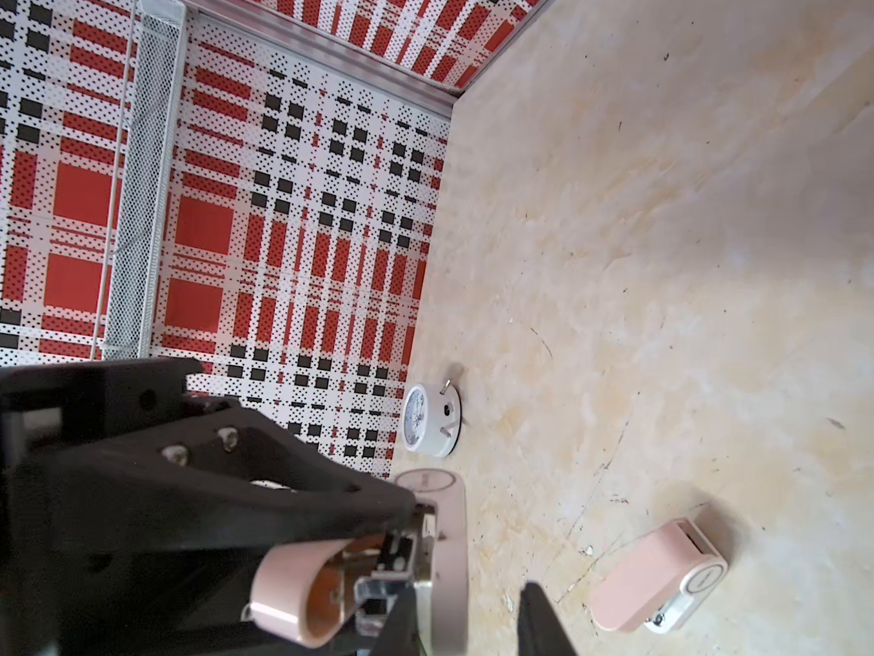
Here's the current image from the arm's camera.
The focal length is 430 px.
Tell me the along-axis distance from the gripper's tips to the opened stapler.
5 millimeters.
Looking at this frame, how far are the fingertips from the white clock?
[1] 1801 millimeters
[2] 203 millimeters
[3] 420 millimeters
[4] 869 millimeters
[3] 420 millimeters
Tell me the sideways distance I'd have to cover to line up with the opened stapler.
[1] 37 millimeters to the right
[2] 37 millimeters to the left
[2] 37 millimeters to the left
